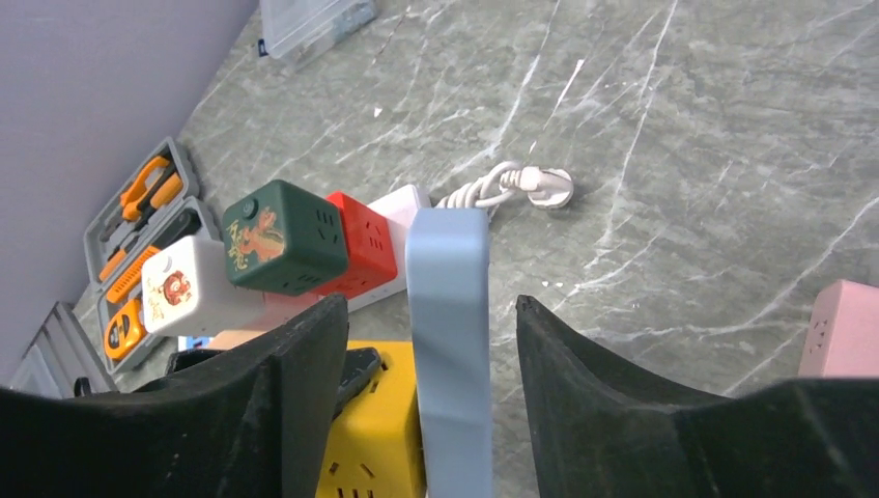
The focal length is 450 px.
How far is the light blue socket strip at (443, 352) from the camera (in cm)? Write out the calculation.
Actual span ~ 2.5 cm
Opposite edges: (415, 353), (488, 352)
Span in the image = sqrt((488 - 415)**2 + (353 - 352)**2) = 73 px
Distance from the camera = focal length * actual span / span in the image = 450 * 2.5 / 73 = 15.4 cm
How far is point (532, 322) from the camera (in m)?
0.118
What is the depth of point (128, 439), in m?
0.049
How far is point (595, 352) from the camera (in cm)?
9.3
